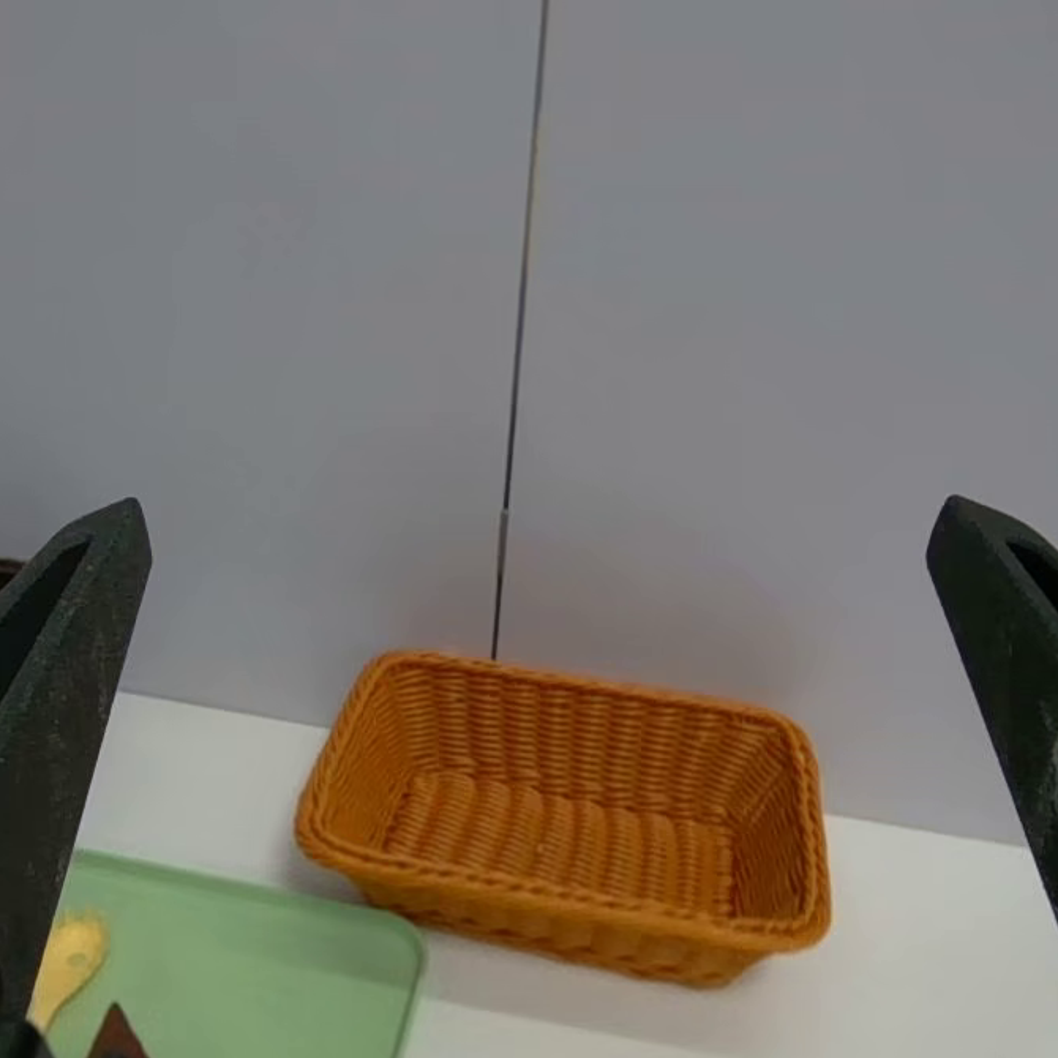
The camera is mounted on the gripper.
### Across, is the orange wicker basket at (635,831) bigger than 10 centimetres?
yep

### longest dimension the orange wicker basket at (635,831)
around 29.3 centimetres

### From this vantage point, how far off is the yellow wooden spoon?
57.4 centimetres from the camera.

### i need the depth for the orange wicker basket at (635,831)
That's 68.1 centimetres.

